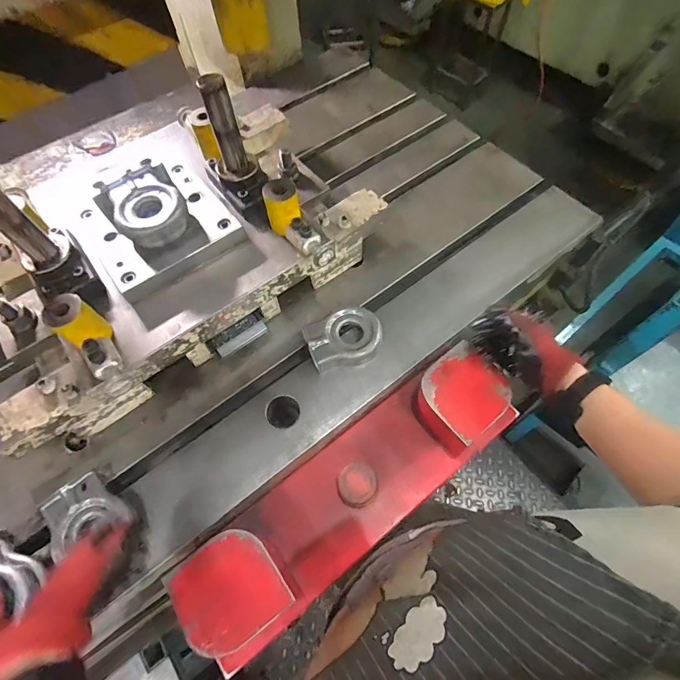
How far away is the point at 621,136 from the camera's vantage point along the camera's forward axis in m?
2.17

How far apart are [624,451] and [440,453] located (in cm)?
24.9

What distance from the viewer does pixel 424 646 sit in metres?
0.24

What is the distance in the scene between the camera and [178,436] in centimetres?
60.5

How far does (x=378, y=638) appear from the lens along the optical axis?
257 mm

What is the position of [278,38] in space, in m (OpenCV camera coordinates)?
(-0.148, -0.725, 0.942)

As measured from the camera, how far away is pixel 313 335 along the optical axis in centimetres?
63.9

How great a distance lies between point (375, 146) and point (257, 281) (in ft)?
1.66

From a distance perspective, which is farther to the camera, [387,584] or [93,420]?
[93,420]

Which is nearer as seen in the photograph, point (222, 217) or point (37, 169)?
point (222, 217)

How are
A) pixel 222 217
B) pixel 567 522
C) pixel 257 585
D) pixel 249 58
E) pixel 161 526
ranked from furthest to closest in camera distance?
pixel 249 58, pixel 222 217, pixel 161 526, pixel 257 585, pixel 567 522

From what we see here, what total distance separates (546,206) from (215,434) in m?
0.70

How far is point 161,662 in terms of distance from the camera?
76.8 centimetres

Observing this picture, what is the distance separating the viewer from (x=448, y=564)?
0.28 m

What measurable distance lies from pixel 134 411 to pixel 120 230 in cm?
27.6

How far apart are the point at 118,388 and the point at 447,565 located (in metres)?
0.43

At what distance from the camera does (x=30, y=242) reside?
53.6cm

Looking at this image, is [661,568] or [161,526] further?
[161,526]

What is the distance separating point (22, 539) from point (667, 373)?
4.537ft

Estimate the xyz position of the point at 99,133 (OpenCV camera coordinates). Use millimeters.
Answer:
(-822, -705, 1347)

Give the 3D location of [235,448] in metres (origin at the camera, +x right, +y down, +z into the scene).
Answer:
(-0.161, 0.168, 0.612)

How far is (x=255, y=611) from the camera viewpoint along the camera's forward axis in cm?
45.9

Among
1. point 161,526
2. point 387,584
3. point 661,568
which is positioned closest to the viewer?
point 661,568
